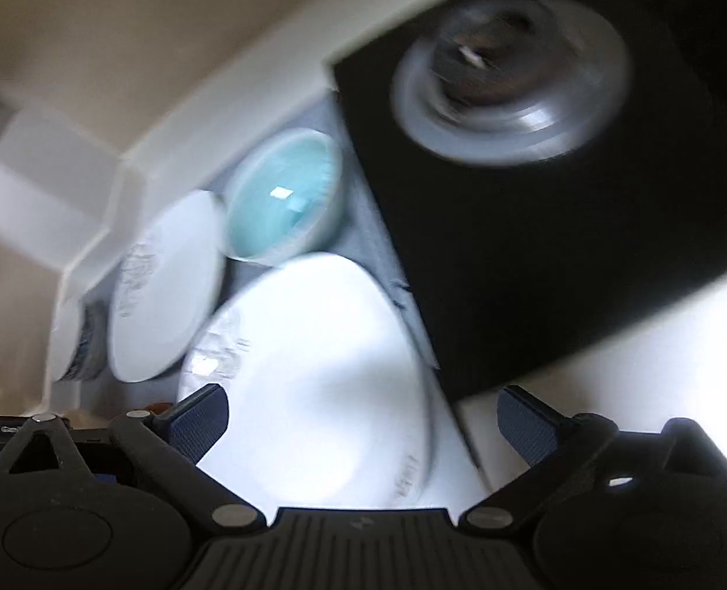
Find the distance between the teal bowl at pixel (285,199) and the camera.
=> 15.1 inches
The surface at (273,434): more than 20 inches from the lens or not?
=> Nope
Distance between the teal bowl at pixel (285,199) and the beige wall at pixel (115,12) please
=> 14.7 inches
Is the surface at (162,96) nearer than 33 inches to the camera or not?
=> Yep
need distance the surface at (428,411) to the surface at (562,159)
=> 7.4 inches
